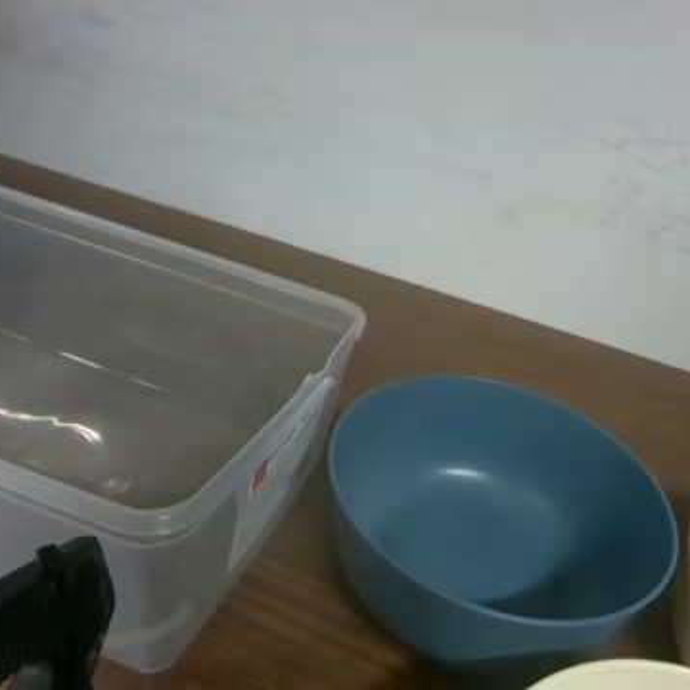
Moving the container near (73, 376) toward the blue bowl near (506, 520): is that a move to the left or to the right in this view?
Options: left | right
right
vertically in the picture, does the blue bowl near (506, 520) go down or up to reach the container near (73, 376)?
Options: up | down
up
